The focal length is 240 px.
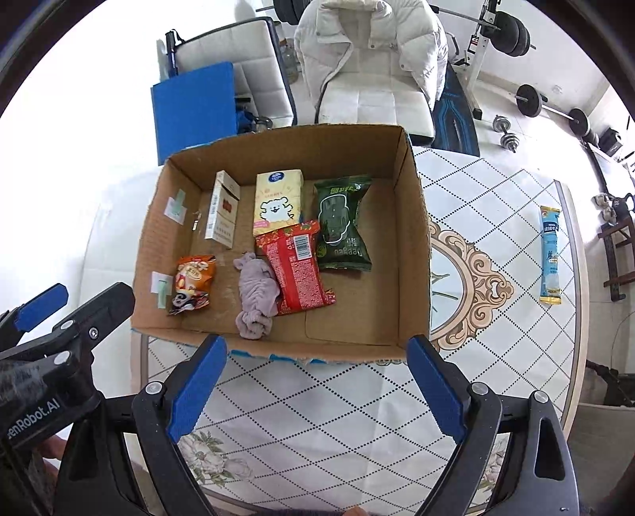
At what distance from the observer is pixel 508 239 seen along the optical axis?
12.04 inches

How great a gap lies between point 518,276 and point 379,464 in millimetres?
361

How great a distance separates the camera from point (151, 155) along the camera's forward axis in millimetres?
644

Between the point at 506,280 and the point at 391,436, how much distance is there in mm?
290

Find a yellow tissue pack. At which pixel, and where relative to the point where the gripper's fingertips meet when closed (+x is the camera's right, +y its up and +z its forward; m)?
(278, 201), offset (-0.051, 0.128, 0.185)

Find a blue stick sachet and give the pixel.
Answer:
[551,256]

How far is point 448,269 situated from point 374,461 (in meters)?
0.304

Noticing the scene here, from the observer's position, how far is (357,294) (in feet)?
1.040

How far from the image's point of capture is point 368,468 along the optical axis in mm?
267

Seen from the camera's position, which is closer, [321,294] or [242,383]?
[321,294]

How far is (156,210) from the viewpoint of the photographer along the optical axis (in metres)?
0.290

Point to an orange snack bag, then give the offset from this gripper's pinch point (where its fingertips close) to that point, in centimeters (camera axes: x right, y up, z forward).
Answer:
[193,284], offset (-17.4, 1.6, 18.3)

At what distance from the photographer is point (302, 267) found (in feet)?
0.969

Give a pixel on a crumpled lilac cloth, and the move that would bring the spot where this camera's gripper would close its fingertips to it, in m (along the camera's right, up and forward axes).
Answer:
(256,292), offset (-0.075, 0.009, 0.166)

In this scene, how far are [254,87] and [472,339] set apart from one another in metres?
0.958

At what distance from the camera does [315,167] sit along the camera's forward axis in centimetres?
33.3

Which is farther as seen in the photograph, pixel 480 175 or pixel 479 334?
pixel 480 175

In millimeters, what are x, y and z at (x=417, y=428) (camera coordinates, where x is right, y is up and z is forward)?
(144, -225, 273)

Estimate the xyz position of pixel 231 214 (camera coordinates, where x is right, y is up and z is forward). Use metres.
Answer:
(-0.130, 0.085, 0.353)

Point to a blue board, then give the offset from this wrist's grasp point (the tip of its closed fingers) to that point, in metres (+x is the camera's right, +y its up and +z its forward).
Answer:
(195,109), offset (-0.405, 0.571, 0.482)

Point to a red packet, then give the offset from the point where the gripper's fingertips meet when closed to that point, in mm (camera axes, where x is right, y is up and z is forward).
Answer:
(296, 268), offset (-25, 38, 167)

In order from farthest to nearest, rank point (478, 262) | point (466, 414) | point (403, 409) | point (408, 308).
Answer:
1. point (478, 262)
2. point (403, 409)
3. point (408, 308)
4. point (466, 414)

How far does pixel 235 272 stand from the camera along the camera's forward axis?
349mm
